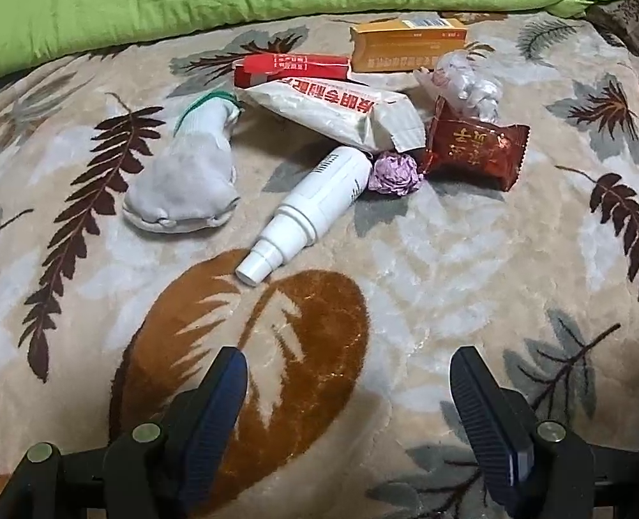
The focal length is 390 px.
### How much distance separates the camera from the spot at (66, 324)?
180 mm

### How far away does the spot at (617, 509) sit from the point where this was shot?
53 mm

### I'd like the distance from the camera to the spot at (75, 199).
230 mm

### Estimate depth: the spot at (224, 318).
187 mm

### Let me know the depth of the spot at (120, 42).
369 mm

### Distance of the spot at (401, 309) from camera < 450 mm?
yes

